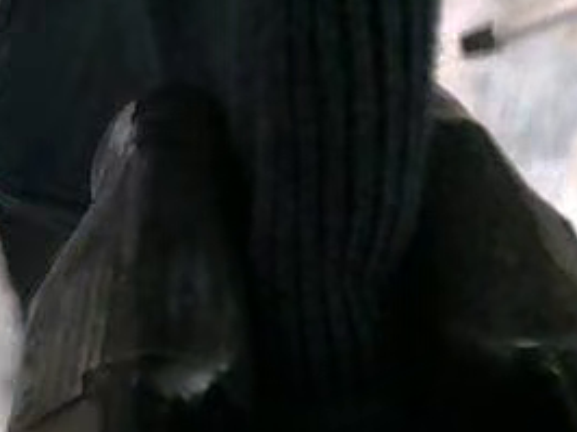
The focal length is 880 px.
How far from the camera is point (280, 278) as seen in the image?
6.4cm

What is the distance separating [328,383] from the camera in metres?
0.07

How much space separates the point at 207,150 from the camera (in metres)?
0.07

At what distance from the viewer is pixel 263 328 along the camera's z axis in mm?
65

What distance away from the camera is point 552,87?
0.90 metres
